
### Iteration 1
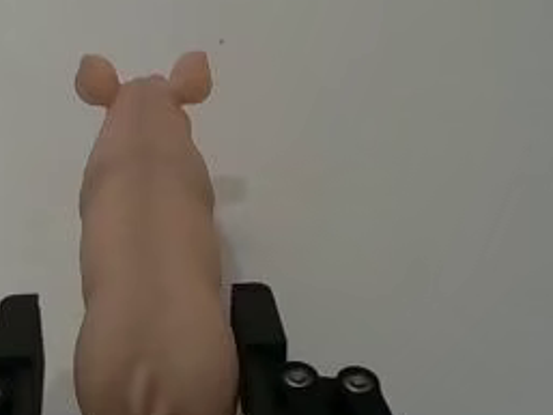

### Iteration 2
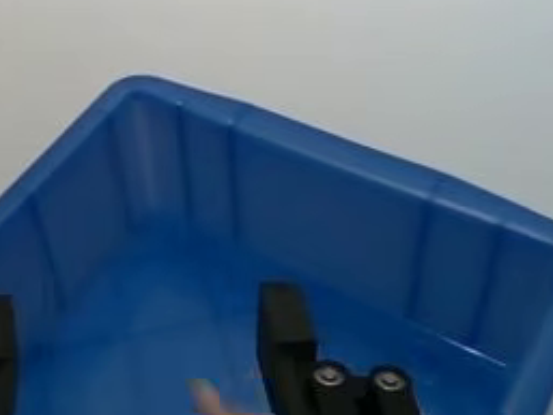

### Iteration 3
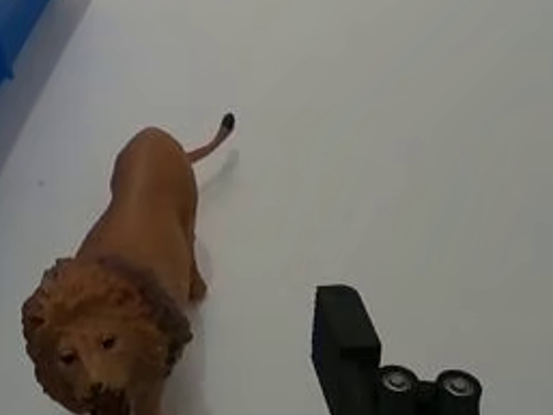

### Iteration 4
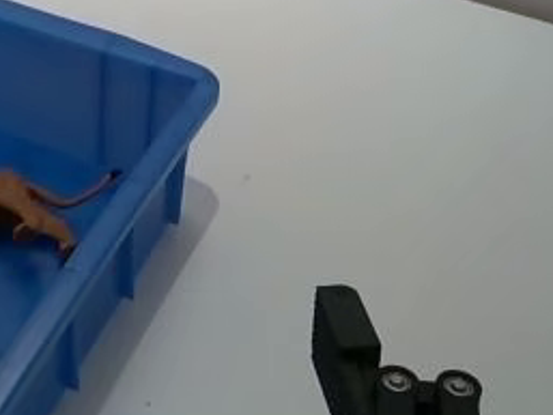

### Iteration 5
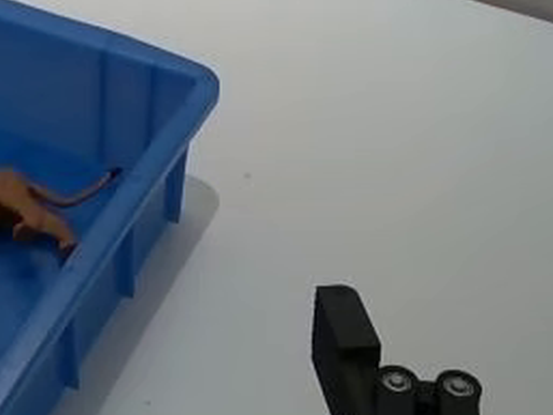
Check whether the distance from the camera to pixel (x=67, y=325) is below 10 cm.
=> No
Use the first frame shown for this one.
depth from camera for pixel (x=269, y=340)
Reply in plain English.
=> 16.1 cm from the camera.
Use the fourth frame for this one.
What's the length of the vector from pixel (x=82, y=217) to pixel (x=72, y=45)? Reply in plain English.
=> Best guess: 7.5 cm.
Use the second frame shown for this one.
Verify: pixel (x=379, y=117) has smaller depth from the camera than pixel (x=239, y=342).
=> No
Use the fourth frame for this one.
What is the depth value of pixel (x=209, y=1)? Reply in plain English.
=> About 50.5 cm.
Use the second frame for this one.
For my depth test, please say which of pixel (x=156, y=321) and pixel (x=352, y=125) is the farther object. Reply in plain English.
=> My answer is pixel (x=352, y=125).
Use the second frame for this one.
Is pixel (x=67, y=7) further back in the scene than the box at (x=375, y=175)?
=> Yes
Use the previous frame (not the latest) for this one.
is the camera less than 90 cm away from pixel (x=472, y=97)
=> Yes
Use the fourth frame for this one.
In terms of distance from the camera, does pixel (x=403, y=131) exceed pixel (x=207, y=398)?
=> Yes
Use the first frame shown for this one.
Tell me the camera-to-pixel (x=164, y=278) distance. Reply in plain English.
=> About 16.0 cm from the camera.
